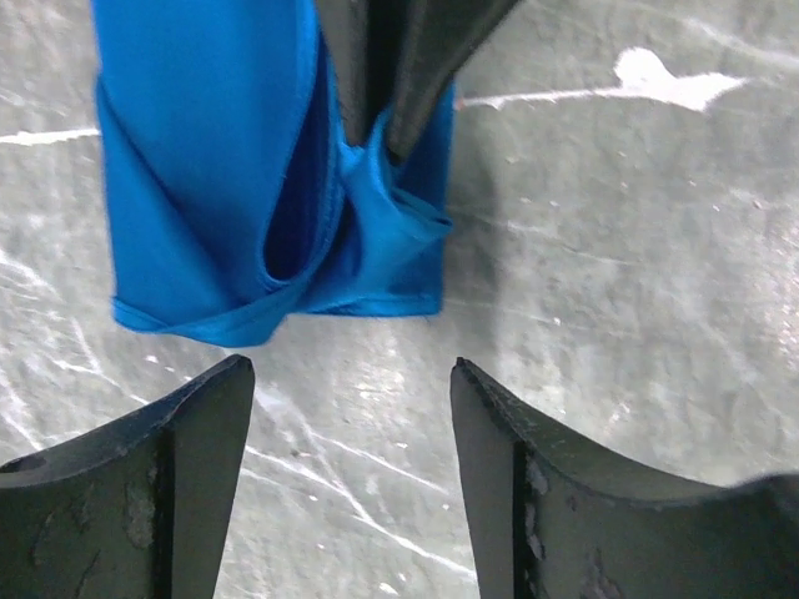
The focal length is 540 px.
Q: How big is the sideways gap from the hand to the blue napkin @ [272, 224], and which way?
[a] right by 3.0 centimetres
[b] left by 3.0 centimetres
A: [b] left by 3.0 centimetres
Q: depth of the blue napkin
[a] 66.4 centimetres
[b] 19.5 centimetres
[c] 36.0 centimetres
[d] 122.5 centimetres
A: [b] 19.5 centimetres
